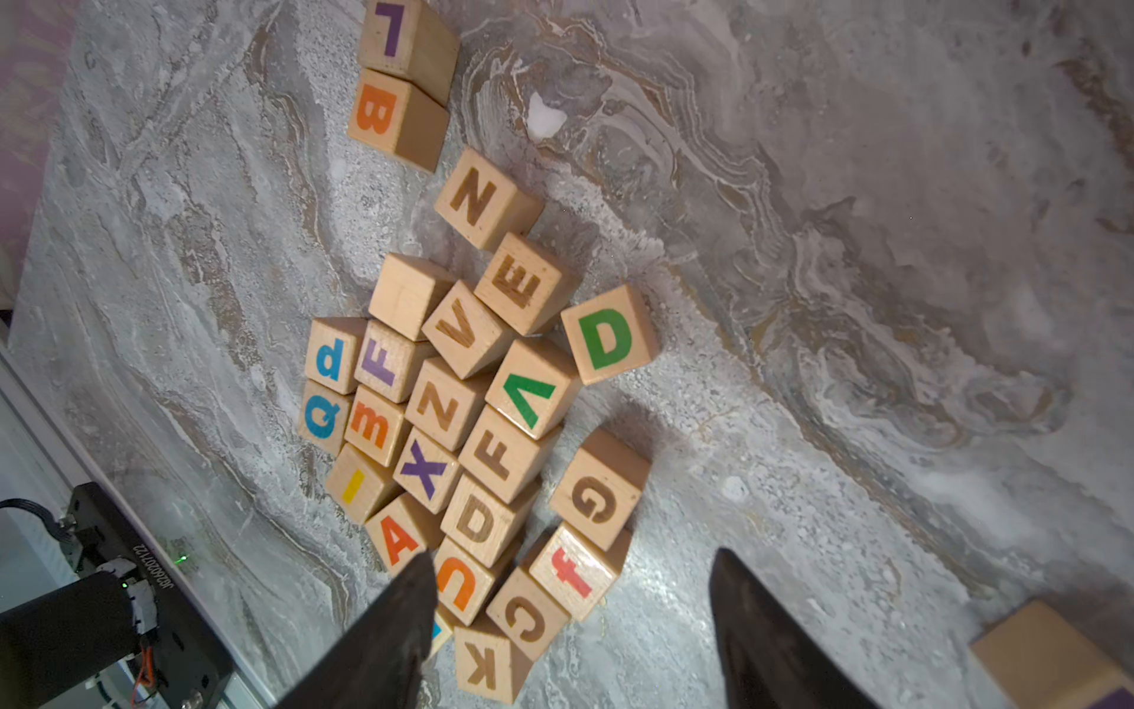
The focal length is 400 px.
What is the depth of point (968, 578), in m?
0.15
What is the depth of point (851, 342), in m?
0.15
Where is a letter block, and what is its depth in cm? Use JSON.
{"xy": [486, 208], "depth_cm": 16.5}
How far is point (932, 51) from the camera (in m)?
0.14
